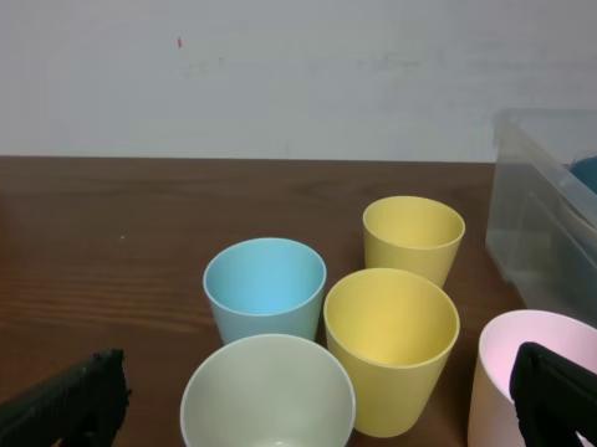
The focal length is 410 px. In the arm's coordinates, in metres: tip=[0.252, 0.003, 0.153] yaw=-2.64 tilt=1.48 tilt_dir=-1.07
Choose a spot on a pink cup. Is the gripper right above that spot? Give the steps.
Pink cup: pixel (566, 335)
Spot straight below the gripper: below the picture
Offset right in the picture ≈ 0.144 m
Offset up in the picture ≈ 0.094 m
Picture right, in the arm's axes = (cos(yaw), sin(yaw)) = (cos(-2.64), sin(-2.64)) = (-0.877, -0.481)
Picture up, in the arm's axes = (-sin(yaw), cos(yaw)) = (0.481, -0.877)
Move = offset right * picture right + offset up * picture up = 0.144 * (-0.877, -0.481) + 0.094 * (0.481, -0.877) = (-0.081, -0.152) m
Target = tip + move = (0.252, 0.003) + (-0.081, -0.152) = (0.171, -0.149) m
Length of the move = sqrt((-0.081)^2 + (-0.152)^2) = 0.172 m
Lined up (within 0.02 m)? 0.172 >= 0.02, so no
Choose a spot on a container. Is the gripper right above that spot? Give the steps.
Container: pixel (588, 272)
Spot straight below the gripper: below the picture
Offset right in the picture ≈ 0.172 m
Offset up in the picture ≈ 0.131 m
Picture right, in the arm's axes = (cos(yaw), sin(yaw)) = (cos(-2.64), sin(-2.64)) = (-0.877, -0.481)
Picture up, in the arm's axes = (-sin(yaw), cos(yaw)) = (0.481, -0.877)
Move = offset right * picture right + offset up * picture up = 0.172 * (-0.877, -0.481) + 0.131 * (0.481, -0.877) = (-0.088, -0.198) m
Target = tip + move = (0.252, 0.003) + (-0.088, -0.198) = (0.164, -0.195) m
Length of the move = sqrt((-0.088)^2 + (-0.198)^2) = 0.217 m
Lined up (within 0.02 m)? 0.217 >= 0.02, so no
